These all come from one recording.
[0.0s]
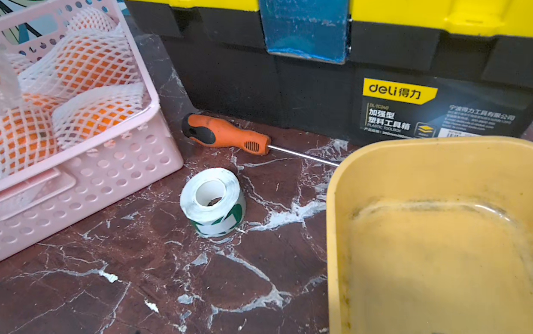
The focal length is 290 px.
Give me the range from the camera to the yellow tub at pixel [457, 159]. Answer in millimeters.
about 210 millimetres
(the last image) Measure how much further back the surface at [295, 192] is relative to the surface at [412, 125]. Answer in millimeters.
about 36 millimetres
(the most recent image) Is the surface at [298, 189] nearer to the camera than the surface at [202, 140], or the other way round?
the surface at [298, 189]
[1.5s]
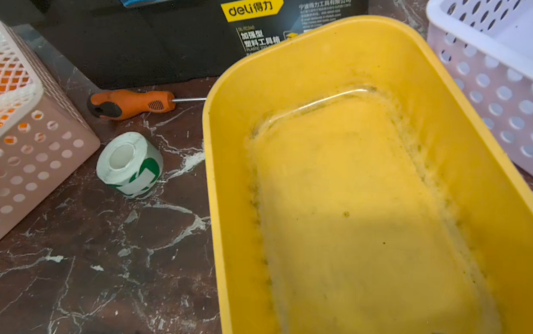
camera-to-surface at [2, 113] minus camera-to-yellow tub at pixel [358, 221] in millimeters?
about 120 millimetres
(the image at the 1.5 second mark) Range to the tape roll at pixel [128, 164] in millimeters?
about 277 millimetres
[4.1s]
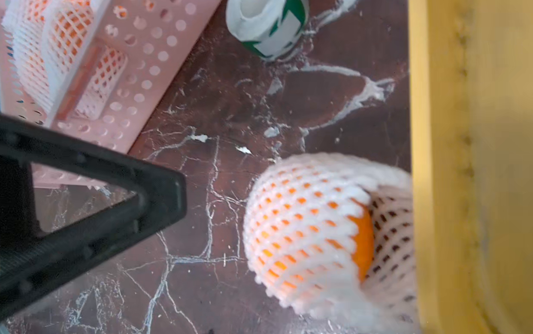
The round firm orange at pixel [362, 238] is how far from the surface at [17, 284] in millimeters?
about 112 millimetres
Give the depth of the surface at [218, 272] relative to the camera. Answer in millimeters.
about 222 millimetres
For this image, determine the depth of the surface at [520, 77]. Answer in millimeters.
about 126 millimetres
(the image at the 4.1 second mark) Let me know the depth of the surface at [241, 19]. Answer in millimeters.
about 209 millimetres
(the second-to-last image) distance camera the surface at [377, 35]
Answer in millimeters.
about 226 millimetres
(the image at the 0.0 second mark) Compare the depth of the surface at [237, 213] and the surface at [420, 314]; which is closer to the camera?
the surface at [420, 314]
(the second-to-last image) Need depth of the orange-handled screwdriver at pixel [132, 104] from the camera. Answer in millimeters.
about 329 millimetres
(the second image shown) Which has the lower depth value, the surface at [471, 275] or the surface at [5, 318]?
the surface at [471, 275]
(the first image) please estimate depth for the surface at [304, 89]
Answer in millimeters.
about 267 millimetres
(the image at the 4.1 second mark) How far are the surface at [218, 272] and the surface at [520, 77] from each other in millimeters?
about 212 millimetres
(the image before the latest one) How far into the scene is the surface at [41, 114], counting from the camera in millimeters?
about 280 millimetres
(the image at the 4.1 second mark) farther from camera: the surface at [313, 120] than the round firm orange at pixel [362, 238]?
yep
